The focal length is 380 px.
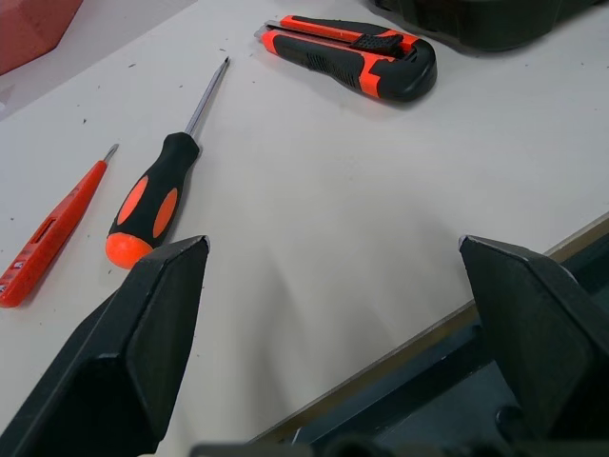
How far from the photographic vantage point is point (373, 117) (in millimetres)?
179

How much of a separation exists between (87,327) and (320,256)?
95 millimetres

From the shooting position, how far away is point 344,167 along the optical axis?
170 mm

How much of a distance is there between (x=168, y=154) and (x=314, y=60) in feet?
0.318

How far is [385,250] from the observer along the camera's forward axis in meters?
0.139

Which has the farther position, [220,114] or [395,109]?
[220,114]

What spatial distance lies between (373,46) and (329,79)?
0.101 ft

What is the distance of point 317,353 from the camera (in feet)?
0.419

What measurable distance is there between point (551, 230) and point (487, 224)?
20 millimetres

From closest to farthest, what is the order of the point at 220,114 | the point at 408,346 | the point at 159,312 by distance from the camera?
the point at 159,312
the point at 408,346
the point at 220,114

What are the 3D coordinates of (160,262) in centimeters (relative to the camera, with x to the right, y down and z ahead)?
(-2.9, 0.7, 7.6)

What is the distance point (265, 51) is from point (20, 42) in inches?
13.89

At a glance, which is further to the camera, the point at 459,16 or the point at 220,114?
the point at 220,114

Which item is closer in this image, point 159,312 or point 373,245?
point 159,312

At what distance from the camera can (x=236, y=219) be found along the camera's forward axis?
17.3 cm

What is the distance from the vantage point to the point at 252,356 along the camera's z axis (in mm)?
134

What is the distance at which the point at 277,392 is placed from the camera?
12.5cm

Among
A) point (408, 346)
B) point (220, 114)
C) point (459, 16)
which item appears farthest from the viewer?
point (220, 114)

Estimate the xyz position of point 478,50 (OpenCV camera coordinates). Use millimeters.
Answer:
(86, -89, 185)

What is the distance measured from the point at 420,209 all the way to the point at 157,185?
0.126 meters

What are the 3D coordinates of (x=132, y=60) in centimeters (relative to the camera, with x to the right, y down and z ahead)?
(-14.8, -14.6, 32.1)

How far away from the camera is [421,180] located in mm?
152

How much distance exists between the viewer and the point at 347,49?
19.9cm
